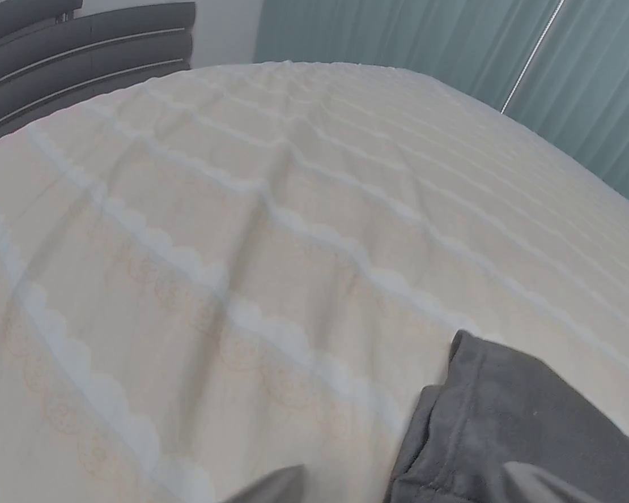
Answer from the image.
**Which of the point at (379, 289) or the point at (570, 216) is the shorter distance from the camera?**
point at (379, 289)

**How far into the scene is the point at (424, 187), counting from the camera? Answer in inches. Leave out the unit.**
11.3

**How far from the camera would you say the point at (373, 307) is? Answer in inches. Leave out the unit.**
6.5

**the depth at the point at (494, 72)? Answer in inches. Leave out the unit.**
47.3

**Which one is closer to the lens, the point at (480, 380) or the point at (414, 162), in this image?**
point at (480, 380)

